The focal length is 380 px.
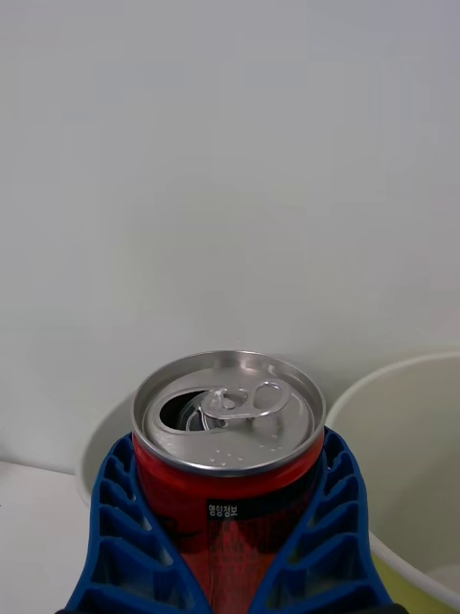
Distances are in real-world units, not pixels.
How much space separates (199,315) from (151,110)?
0.635 feet

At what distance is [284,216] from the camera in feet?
1.051

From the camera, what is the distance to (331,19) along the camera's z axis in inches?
10.10

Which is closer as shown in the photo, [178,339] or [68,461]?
[178,339]

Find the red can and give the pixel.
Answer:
[227,460]

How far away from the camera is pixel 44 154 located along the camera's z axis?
1.242 ft

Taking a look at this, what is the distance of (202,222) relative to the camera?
1.145ft

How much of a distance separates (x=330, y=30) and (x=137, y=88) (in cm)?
16.1

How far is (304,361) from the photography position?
369mm

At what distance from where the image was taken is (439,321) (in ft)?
0.982

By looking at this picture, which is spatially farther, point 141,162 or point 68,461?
point 68,461

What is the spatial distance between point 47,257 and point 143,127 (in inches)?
7.74

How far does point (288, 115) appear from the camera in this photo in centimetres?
29.0

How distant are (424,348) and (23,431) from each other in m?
0.616

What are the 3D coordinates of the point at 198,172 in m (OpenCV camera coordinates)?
(-0.026, -0.120, 0.333)

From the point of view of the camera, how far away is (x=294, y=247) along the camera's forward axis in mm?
326

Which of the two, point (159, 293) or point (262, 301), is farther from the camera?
point (159, 293)

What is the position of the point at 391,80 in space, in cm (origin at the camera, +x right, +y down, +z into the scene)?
(11.2, -15.7, 25.6)
